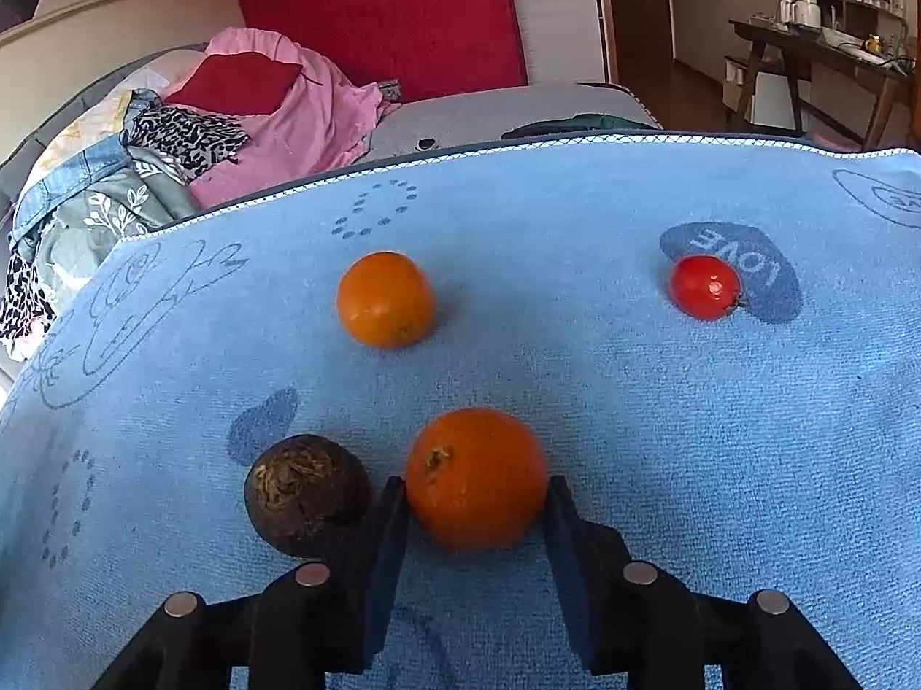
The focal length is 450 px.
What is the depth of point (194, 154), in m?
0.838
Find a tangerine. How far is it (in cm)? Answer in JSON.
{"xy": [475, 471], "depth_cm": 10.3}
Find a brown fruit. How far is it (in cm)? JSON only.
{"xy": [309, 491], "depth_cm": 11.9}
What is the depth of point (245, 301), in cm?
21.8
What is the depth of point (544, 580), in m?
0.112
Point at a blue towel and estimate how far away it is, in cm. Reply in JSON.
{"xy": [844, 445], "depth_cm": 11.1}
